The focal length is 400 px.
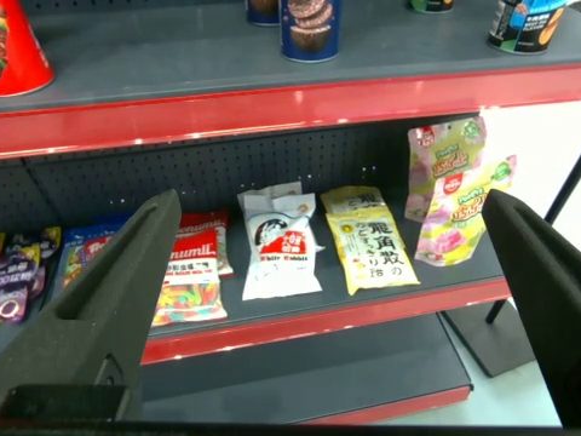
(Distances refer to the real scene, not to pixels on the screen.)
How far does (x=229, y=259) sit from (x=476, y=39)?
0.559 metres

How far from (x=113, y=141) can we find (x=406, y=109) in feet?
0.976

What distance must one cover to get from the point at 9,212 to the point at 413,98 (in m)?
0.817

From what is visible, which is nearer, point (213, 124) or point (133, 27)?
point (213, 124)

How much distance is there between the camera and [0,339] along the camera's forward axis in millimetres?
679

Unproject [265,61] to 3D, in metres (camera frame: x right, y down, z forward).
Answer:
(-0.027, -0.170, 0.430)

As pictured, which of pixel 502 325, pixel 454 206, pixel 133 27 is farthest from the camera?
pixel 502 325

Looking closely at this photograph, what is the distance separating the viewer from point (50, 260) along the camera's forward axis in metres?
0.786

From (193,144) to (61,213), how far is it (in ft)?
1.052

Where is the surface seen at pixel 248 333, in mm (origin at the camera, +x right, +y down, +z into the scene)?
(-73, 203, 696)

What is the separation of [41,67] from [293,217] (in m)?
0.499

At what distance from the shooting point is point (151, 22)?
546 mm

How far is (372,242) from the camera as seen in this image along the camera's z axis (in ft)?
2.657

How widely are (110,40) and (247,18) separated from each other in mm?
178

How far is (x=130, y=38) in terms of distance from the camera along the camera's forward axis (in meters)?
0.500

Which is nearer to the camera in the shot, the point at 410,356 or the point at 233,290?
the point at 233,290

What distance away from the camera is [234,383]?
111.2 cm

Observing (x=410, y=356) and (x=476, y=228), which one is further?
(x=410, y=356)

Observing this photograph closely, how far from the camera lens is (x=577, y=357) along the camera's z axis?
0.078 metres

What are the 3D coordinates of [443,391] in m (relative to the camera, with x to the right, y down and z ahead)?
(0.438, 0.497, 1.117)

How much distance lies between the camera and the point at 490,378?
1339mm

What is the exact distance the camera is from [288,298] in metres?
0.725

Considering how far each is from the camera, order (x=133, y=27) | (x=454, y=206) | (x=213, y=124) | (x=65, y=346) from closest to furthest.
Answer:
1. (x=65, y=346)
2. (x=213, y=124)
3. (x=133, y=27)
4. (x=454, y=206)
